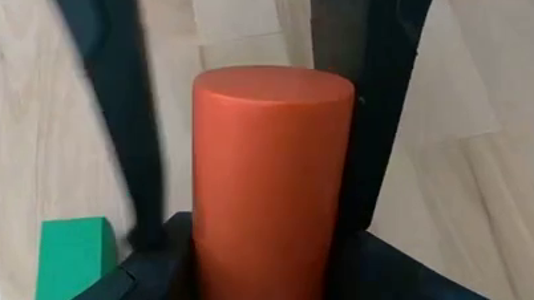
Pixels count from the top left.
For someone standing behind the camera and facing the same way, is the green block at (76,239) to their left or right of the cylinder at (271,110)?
left
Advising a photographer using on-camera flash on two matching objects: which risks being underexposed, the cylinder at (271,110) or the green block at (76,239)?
the green block
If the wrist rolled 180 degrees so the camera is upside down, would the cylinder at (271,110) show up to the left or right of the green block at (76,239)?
left
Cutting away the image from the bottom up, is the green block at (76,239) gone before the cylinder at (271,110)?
yes
